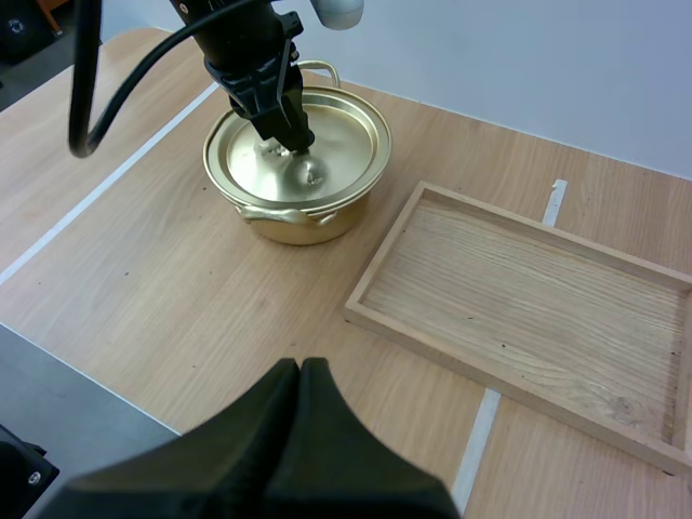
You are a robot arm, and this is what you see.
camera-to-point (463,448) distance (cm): 30.3
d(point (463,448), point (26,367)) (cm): 127.2
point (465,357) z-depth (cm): 32.2
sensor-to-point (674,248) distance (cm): 39.4
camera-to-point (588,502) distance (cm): 28.2
